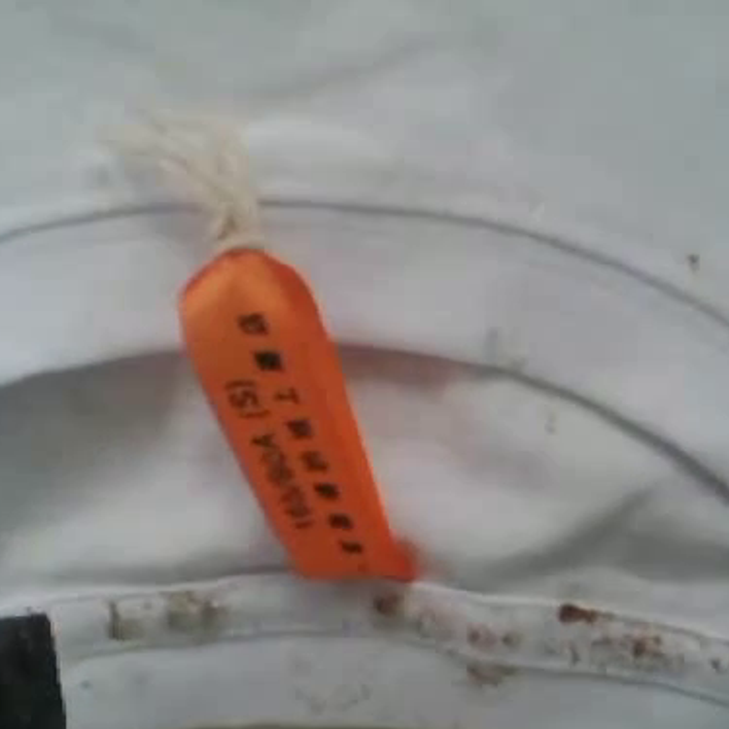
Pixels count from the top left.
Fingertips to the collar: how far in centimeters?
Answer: ~2.8 centimetres.
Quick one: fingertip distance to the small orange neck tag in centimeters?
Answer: ~3.7 centimetres.
